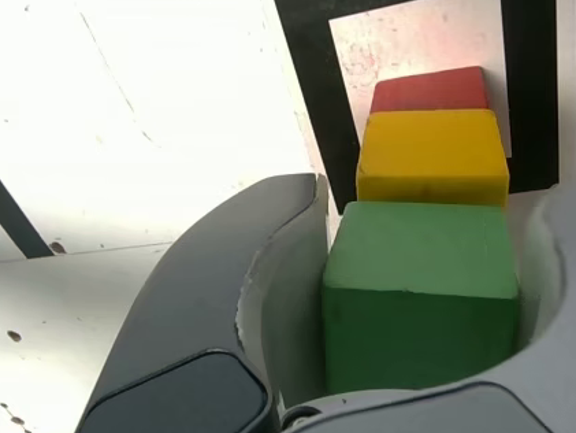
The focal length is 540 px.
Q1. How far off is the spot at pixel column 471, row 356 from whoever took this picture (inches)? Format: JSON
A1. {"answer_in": 4.3}

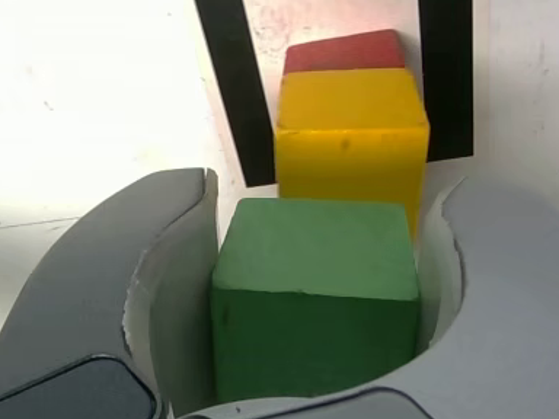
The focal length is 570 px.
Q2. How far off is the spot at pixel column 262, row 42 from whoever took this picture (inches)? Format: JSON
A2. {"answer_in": 8.8}

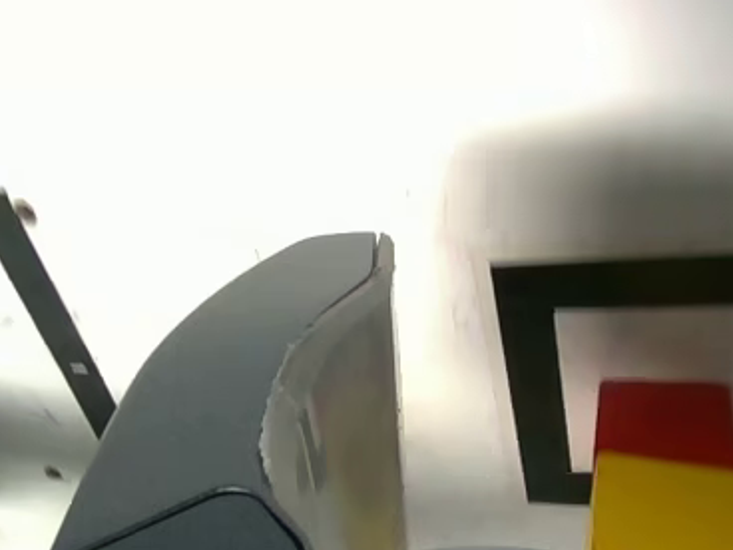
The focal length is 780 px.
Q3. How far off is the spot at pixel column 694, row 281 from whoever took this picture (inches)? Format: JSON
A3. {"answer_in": 8.9}

